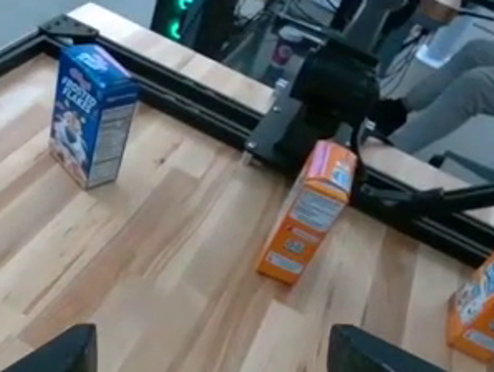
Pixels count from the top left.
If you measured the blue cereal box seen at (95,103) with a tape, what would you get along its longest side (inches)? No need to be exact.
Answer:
5 inches
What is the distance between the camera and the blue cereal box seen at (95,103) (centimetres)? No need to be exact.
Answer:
50 centimetres
